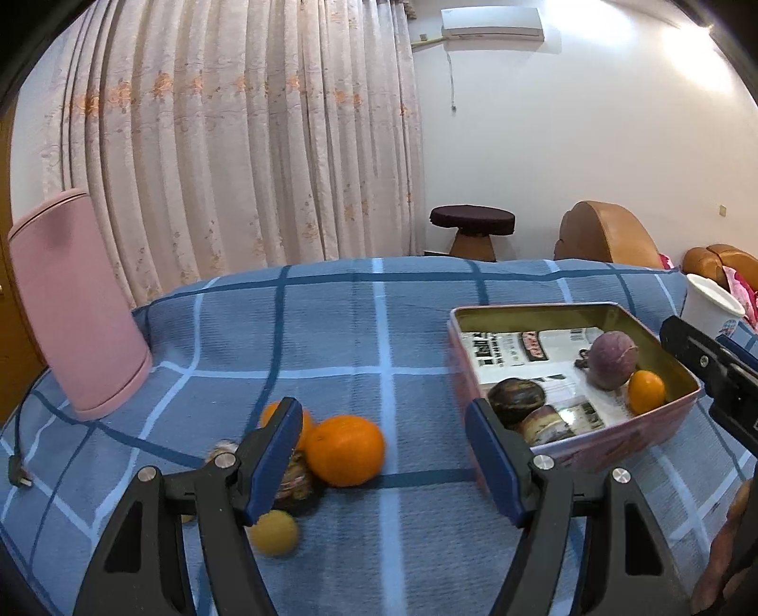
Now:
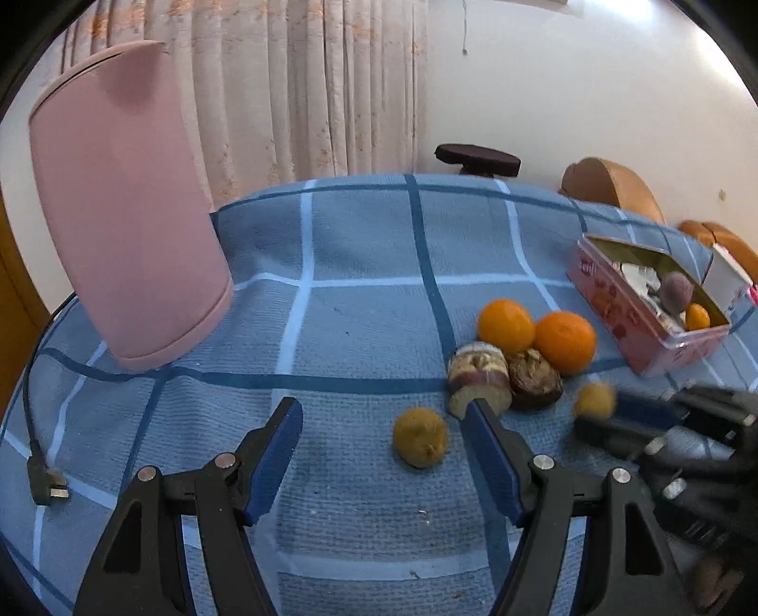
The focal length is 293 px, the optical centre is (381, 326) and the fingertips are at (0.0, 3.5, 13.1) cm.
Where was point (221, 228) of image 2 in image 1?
[151, 320]
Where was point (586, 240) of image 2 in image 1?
[454, 315]
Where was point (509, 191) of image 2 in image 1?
[383, 270]
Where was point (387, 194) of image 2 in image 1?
[258, 293]
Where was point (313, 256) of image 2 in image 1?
[200, 348]
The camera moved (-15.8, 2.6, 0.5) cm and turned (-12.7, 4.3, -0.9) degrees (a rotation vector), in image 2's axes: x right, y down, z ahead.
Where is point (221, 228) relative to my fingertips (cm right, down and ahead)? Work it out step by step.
Match in image 1: (151, 320)
Lens distortion: too large to triangulate
Estimated depth ≈ 25.6 cm
Right of the camera ≈ -16.4 cm
Down from the camera ≈ -10.1 cm
From the fingertips = (right, down, depth) − fingertips = (-16.4, -10.1, 25.6) − (0.0, 3.5, 13.1) = (-16.4, -13.6, 12.5) cm
Between the fingers? no
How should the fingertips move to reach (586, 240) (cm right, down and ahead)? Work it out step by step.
Match in image 1: (454, 315)
Lens distortion: too large to triangulate
Estimated depth ≈ 22.4 cm
Right of the camera ≈ 20.0 cm
Down from the camera ≈ -8.4 cm
From the fingertips = (right, down, depth) − fingertips = (20.0, -8.4, 22.4) − (0.0, 3.5, 13.1) = (20.0, -11.9, 9.3) cm
Between the fingers? no
